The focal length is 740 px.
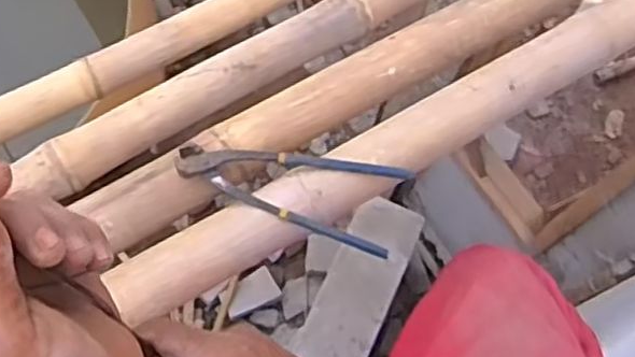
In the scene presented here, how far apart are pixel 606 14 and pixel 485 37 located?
0.419 feet

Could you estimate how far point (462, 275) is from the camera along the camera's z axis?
802 millimetres

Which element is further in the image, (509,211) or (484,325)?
(509,211)

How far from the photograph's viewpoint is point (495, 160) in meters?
2.28

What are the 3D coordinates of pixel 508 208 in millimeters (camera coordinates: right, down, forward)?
(558, 85, 2268)

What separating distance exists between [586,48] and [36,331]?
67.9 centimetres

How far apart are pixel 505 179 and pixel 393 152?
5.256 feet

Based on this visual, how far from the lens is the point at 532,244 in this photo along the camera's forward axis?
2164mm

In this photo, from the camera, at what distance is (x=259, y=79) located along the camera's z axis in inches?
30.67

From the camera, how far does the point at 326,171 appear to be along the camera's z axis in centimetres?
72.0

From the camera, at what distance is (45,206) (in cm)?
29.7

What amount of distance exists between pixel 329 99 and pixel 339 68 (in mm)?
34

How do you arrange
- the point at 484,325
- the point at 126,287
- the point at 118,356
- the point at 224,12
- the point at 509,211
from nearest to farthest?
the point at 118,356 < the point at 126,287 < the point at 484,325 < the point at 224,12 < the point at 509,211

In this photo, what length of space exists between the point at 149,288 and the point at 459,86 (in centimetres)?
36.9

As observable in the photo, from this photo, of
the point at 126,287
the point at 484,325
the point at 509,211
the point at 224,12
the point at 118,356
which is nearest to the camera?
the point at 118,356

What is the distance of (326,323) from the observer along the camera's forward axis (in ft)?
7.59

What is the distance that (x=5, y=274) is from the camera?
0.27 metres

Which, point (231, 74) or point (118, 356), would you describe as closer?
point (118, 356)

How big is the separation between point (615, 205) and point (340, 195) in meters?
1.23

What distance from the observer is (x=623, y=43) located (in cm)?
80.8

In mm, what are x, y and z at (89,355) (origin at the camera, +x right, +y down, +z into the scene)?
(-90, 69, 287)

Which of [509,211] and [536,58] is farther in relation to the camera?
[509,211]

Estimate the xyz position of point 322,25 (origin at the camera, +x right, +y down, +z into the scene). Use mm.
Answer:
(3, -166, 802)
